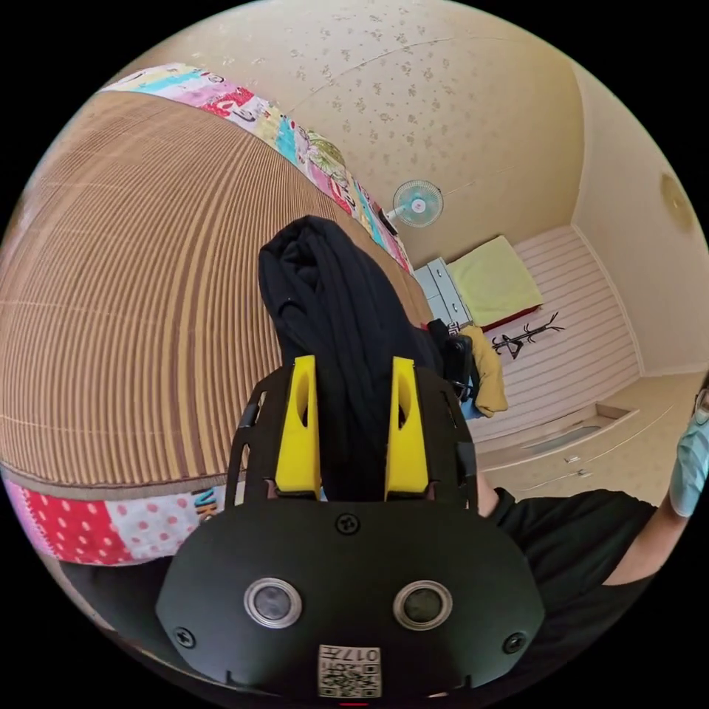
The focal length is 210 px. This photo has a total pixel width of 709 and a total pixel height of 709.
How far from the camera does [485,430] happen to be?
241.3 cm

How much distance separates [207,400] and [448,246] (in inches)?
105.02

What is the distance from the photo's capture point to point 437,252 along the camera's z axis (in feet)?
7.137

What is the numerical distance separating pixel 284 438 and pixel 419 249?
2497mm

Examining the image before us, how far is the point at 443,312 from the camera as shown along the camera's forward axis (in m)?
2.254

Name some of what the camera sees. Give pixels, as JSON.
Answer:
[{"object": "striped woven bed mat", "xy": [133, 310]}]

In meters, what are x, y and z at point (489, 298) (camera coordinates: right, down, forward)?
(1.531, -0.750, 2.077)

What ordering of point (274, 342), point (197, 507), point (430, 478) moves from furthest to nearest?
point (274, 342), point (197, 507), point (430, 478)

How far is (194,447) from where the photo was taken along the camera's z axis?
149 mm

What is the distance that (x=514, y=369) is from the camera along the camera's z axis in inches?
86.51

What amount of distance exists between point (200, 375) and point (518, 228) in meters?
3.219

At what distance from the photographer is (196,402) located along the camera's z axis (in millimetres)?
166

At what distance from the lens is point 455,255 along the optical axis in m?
2.248

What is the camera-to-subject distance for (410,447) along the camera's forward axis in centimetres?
7.3

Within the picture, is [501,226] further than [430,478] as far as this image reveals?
Yes

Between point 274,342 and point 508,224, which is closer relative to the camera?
point 274,342

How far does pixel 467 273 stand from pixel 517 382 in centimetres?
149.8

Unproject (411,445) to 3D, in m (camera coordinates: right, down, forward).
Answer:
(0.020, 0.031, 0.073)
